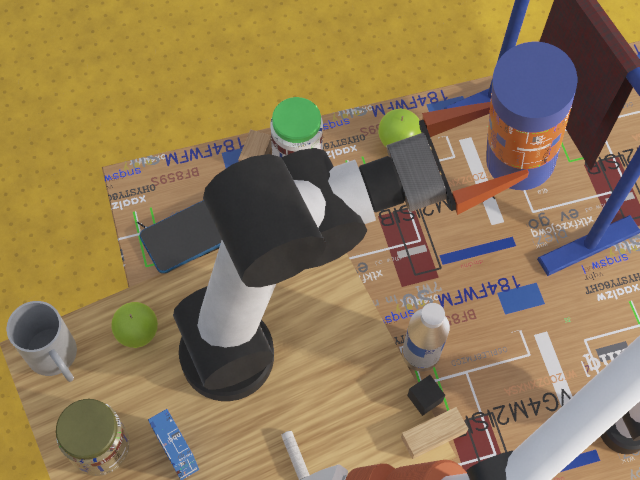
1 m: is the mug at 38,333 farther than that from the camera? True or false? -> true
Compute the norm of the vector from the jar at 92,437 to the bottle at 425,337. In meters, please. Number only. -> 0.44
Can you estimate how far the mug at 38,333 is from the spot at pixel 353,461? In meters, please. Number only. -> 0.48
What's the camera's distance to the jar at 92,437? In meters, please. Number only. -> 1.33
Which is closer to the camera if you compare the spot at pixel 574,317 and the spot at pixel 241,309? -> spot at pixel 241,309
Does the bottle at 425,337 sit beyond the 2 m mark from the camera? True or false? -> false
